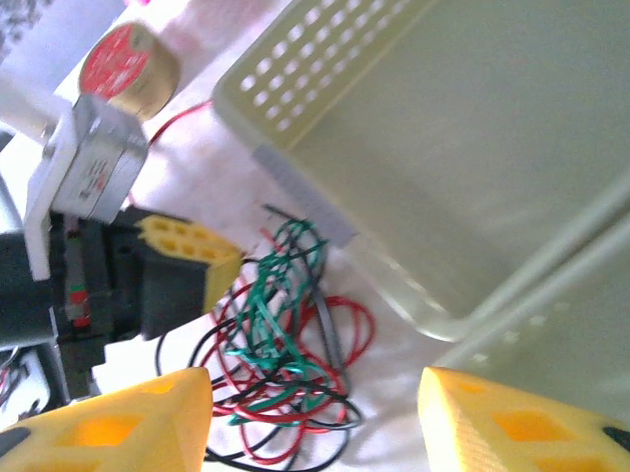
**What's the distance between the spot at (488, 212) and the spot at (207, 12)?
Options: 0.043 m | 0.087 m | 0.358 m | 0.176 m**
0.358 m

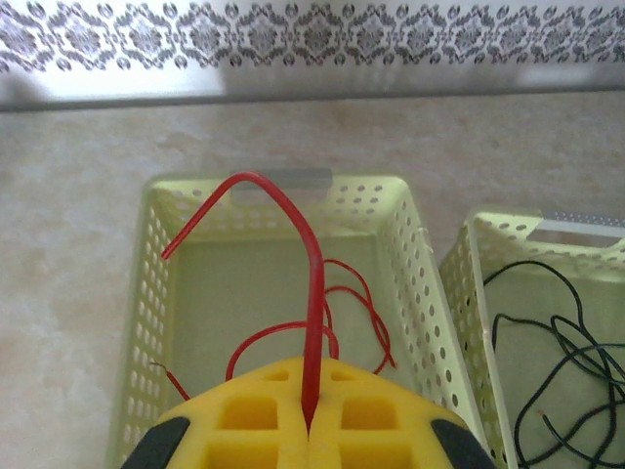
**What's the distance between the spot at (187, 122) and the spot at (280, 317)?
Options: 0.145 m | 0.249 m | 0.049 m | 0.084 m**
0.249 m

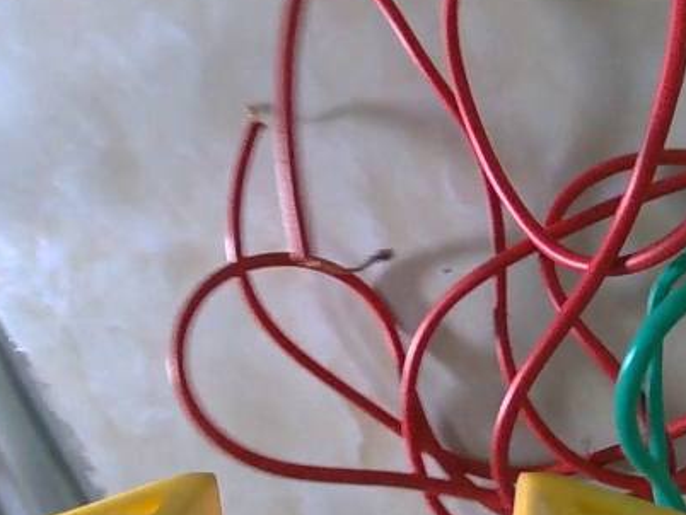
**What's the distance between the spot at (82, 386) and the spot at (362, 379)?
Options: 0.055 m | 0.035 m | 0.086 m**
0.086 m

